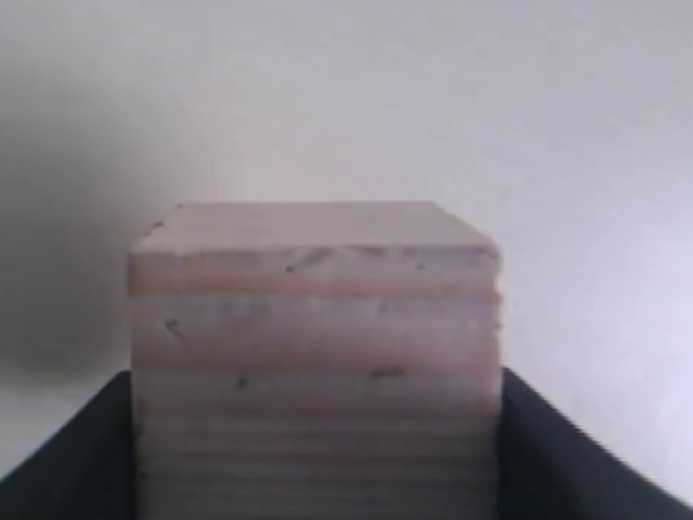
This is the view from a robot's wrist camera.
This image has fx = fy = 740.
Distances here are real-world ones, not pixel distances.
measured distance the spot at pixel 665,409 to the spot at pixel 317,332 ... 6.6 inches.
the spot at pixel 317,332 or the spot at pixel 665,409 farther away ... The spot at pixel 665,409.
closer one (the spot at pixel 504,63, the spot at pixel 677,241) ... The spot at pixel 504,63.
